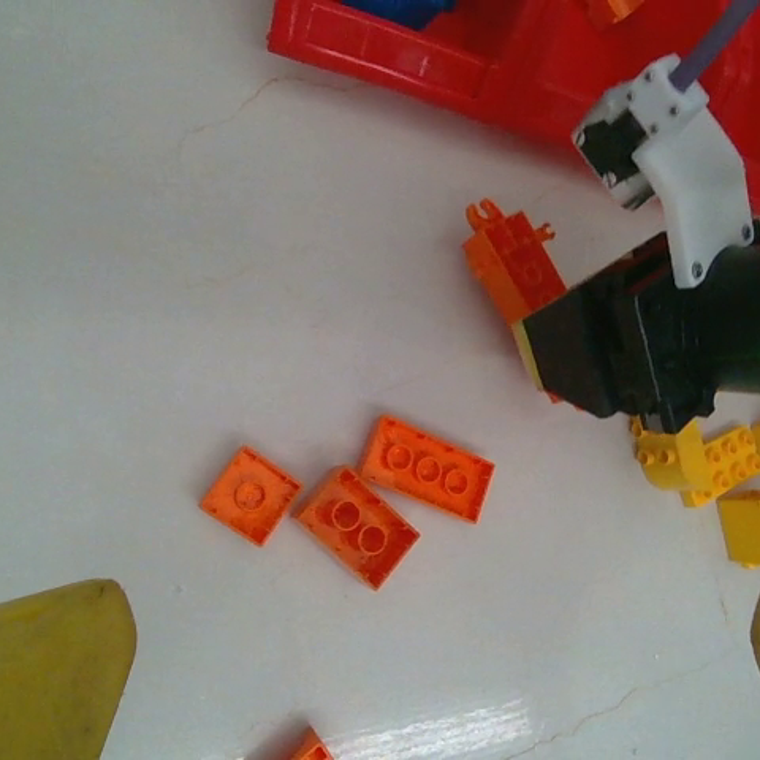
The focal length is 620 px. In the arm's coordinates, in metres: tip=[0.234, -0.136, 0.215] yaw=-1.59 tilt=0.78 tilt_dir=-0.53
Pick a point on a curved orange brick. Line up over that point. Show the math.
Curved orange brick: pixel (249, 499)
Going straight down, the gripper lands at: (244, 548)
Offset right in the picture: about 0.000 m
Offset up in the picture: about 0.020 m
Picture right, in the arm's axes = (cos(yaw), sin(yaw)) = (cos(-1.59), sin(-1.59)) = (-0.019, -1.000)
Picture up, in the arm's axes = (-sin(yaw), cos(yaw)) = (1.000, -0.019)
Move = offset right * picture right + offset up * picture up = 0.000 * (-0.019, -1.000) + 0.020 * (1.000, -0.019) = (0.020, 0.000) m
Target = tip + move = (0.234, -0.136) + (0.020, 0.000) = (0.254, -0.136) m
Length of the move = sqrt(0.020^2 + 0.000^2) = 0.02000 m
Lined up to begin with (within 0.02 m)? 0.02000 >= 0.02, so no
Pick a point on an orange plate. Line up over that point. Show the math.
Orange plate: pixel (347, 518)
Going straight down, the gripper lands at: (244, 548)
Offset right in the picture: about 0.041 m
Offset up in the picture: about 0.012 m
Picture right, in the arm's axes = (cos(yaw), sin(yaw)) = (cos(-1.59), sin(-1.59)) = (-0.019, -1.000)
Picture up, in the arm's axes = (-sin(yaw), cos(yaw)) = (1.000, -0.019)
Move = offset right * picture right + offset up * picture up = 0.041 * (-0.019, -1.000) + 0.012 * (1.000, -0.019) = (0.011, -0.041) m
Target = tip + move = (0.234, -0.136) + (0.011, -0.041) = (0.245, -0.177) m
Length of the move = sqrt(0.011^2 + (-0.041)^2) = 0.042 m
Lined up to begin with (within 0.02 m)? 0.042 >= 0.02, so no
